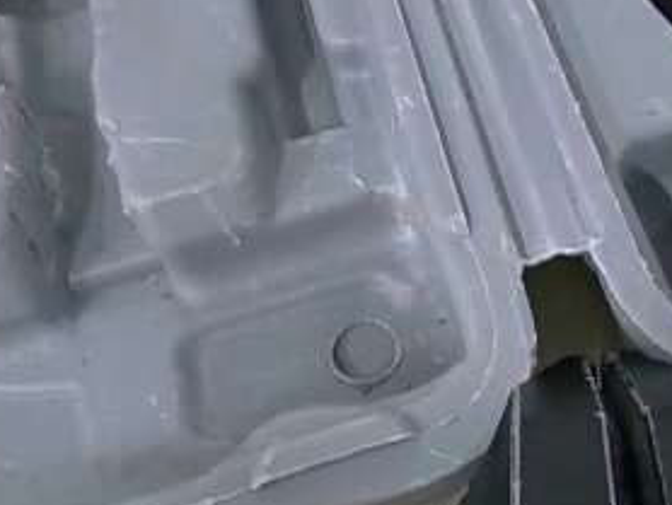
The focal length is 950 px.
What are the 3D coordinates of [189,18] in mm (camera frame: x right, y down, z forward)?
(-18, -29, 125)

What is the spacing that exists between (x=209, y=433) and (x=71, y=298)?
26 millimetres

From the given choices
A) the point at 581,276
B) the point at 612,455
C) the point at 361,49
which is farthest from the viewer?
the point at 361,49

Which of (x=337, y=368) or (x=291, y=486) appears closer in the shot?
(x=291, y=486)

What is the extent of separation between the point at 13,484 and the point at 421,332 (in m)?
0.052

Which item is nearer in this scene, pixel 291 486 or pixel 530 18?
pixel 291 486

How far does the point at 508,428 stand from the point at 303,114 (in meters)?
0.059

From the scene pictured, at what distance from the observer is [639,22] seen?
112 millimetres

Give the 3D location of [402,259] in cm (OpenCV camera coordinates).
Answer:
(0.9, 0.1, 12.1)

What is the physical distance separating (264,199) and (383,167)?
0.015 metres

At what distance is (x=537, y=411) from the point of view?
84mm

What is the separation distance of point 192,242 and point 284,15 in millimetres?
36

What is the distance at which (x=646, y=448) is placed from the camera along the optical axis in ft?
0.252

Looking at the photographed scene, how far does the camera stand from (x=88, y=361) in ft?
0.407

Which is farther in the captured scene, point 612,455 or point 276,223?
point 276,223

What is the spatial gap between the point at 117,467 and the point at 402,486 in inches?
1.60

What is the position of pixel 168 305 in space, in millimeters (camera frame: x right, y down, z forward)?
(-21, 7, 125)

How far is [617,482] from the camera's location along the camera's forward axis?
73 mm

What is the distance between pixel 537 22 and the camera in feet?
0.370

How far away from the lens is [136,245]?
5.03 inches

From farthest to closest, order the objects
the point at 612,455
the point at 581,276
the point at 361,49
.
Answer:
the point at 361,49, the point at 581,276, the point at 612,455

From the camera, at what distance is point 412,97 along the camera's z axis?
0.365 feet

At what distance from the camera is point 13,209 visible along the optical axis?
11.9cm
